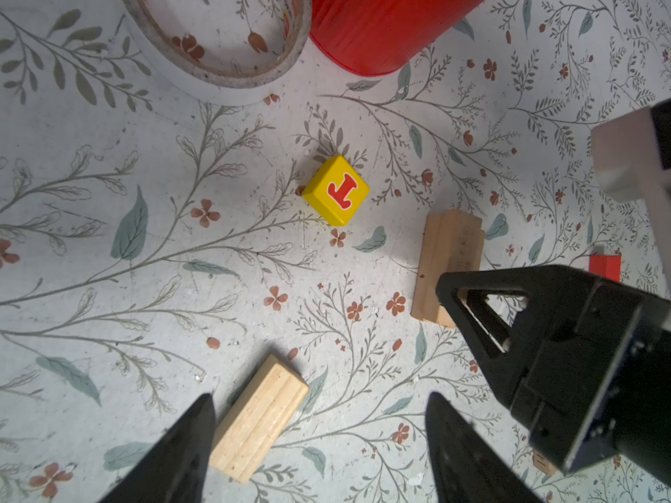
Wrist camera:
**Question:** A graduated filter darkens the photo progressively toward its top edge. Which of the red block at [605, 266] or the red letter gets darkened more?
A. the red block
B. the red letter
**Answer:** B. the red letter

**Question:** Is the red block at [605, 266] the wrong answer to 'which is more to the left in this image, the red block at [605, 266] or the red letter?'
A. no
B. yes
**Answer:** B. yes

**Question:** Is the claim 'the red letter is nearer the camera than the red block at [605, 266]' true?
A. yes
B. no
**Answer:** A. yes

**Question:** Suppose the frame gets spun around a half turn. Would the red block at [605, 266] then be to the left or right of the red letter?
A. left
B. right
**Answer:** A. left

**Question:** With image rows numbered from the top starting at zero, is the row number of the red block at [605, 266] larger than that of the red letter?
A. yes
B. no
**Answer:** A. yes

